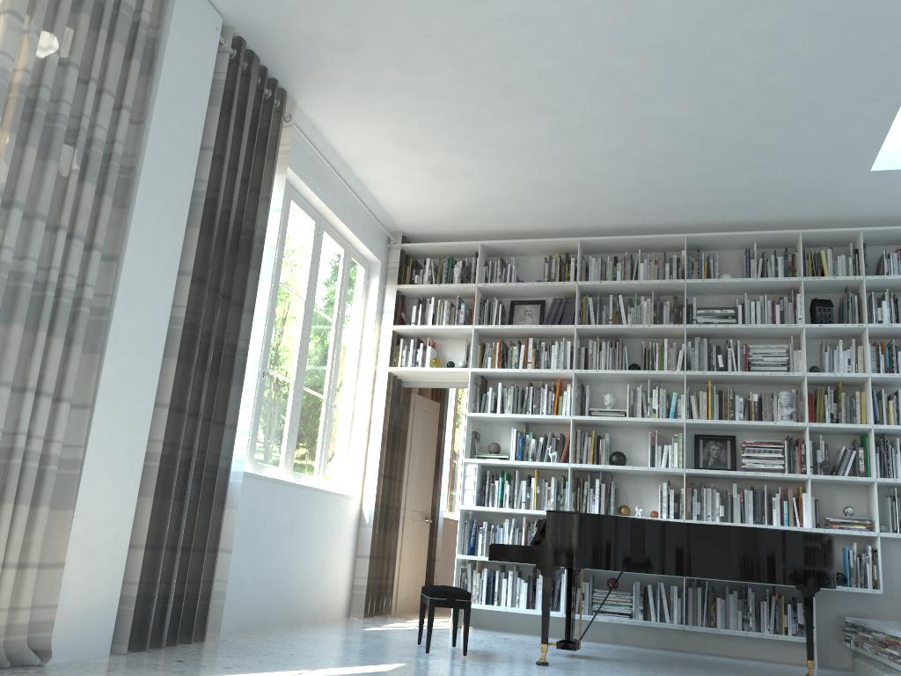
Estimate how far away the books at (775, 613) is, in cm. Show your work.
Opposite edges: (776, 587), (775, 633)
True size ≈ 32.7 cm
Size in the image = √((776 − 775)² + (633 − 587)²) = 46 px
Focal length ≈ 780 px
Depth = focal length × true size ÷ size in the image = 780 × 32.7 ÷ 46 = 554.5 cm
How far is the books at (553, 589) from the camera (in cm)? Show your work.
Opposite edges: (555, 573), (552, 610)
True size ≈ 27.5 cm
Size in the image = √((555 − 552)² + (610 − 573)²) = 37 px
Depth = focal length × true size ÷ size in the image = 780 × 27.5 ÷ 37 = 579.7 cm
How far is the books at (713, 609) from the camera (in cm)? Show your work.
Opposite edges: (714, 589), (713, 627)
True size ≈ 27.3 cm
Size in the image = √((714 − 713)² + (627 − 589)²) = 38 px
Depth = focal length × true size ÷ size in the image = 780 × 27.3 ÷ 38 = 560.4 cm
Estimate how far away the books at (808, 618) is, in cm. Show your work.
Opposite edges: (808, 596), (809, 635)
True size ≈ 26.9 cm
Size in the image = √((809 − 808)² + (635 − 596)²) = 39 px
Depth = focal length × true size ÷ size in the image = 780 × 26.9 ÷ 39 = 538.0 cm
